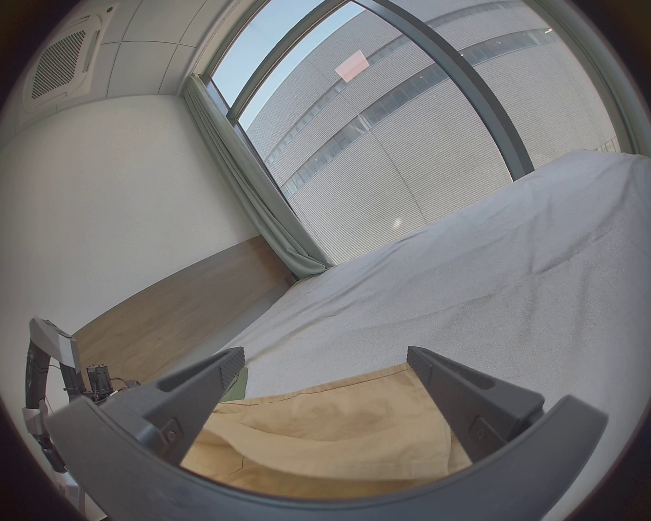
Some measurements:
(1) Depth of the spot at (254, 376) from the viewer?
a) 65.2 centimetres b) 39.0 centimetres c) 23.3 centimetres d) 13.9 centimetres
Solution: b
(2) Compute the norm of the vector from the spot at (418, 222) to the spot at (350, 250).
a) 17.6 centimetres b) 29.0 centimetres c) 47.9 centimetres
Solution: c
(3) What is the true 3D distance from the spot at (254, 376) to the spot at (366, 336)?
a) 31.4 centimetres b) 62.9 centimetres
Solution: a
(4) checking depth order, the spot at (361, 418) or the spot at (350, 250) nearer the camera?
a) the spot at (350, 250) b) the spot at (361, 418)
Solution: b
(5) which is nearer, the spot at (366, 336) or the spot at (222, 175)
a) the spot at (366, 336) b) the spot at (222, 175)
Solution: a
